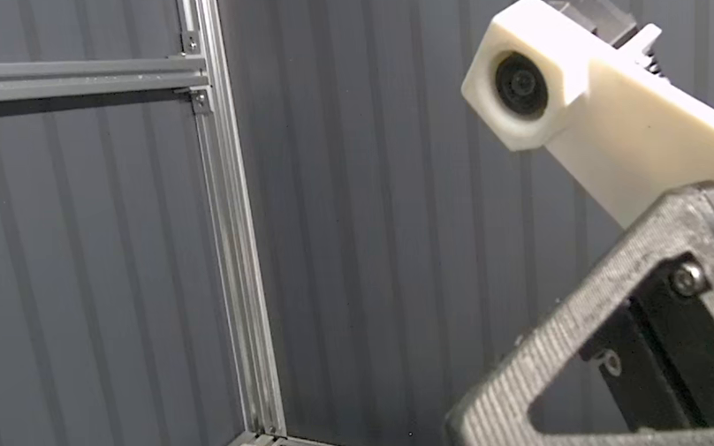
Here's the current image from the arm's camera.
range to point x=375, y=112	0.69 metres.
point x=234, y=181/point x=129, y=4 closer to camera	Point x=129, y=4.
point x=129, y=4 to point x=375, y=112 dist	0.28 metres.
